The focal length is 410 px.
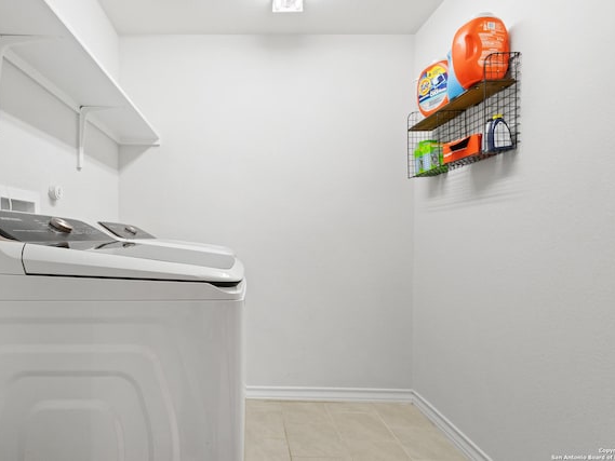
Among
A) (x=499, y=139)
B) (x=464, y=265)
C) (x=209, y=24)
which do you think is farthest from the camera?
(x=209, y=24)

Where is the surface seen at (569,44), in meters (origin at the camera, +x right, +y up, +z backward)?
(0.89, 0.63, -1.42)

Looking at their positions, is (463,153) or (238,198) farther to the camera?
(238,198)

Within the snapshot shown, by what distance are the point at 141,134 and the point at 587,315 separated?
244 centimetres

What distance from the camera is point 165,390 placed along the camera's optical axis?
88 cm

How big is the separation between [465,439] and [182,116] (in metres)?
2.51

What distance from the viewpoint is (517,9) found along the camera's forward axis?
1.69 metres

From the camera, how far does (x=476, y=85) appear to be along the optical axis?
5.78 feet

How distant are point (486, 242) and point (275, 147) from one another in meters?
1.47

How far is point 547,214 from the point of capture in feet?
4.93

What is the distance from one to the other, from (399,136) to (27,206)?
216 centimetres

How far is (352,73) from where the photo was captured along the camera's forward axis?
2762 mm

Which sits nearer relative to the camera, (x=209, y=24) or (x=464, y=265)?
(x=464, y=265)

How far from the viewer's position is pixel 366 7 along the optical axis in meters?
2.43

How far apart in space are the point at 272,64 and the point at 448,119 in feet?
3.98

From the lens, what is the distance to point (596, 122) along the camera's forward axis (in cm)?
130

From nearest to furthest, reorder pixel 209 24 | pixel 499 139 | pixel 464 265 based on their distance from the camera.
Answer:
1. pixel 499 139
2. pixel 464 265
3. pixel 209 24

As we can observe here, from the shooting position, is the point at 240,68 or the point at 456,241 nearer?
the point at 456,241

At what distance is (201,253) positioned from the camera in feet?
3.59

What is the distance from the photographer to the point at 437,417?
2367 millimetres

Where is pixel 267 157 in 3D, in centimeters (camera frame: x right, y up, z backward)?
(-27, 49, -273)

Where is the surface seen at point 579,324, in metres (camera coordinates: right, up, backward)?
(0.88, -0.31, -1.35)

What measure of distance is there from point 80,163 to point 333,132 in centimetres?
153
